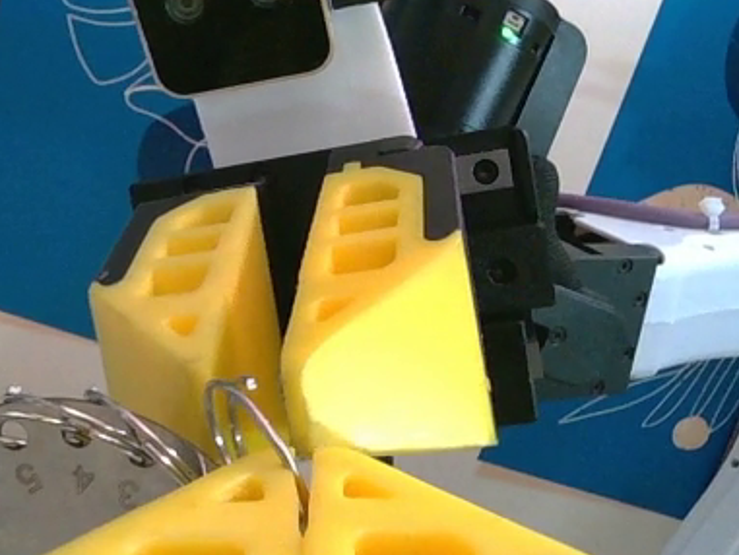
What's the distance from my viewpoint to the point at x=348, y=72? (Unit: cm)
About 17.2 cm.
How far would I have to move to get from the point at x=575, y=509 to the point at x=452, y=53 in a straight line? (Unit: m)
Close to 0.646 m.
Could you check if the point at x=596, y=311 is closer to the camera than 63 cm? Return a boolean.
true
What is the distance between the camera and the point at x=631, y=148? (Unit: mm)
Roughly 695 mm.
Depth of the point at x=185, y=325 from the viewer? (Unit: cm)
11.5 cm or so.
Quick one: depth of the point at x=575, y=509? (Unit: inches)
The point at x=575, y=509 sits about 31.0 in away.
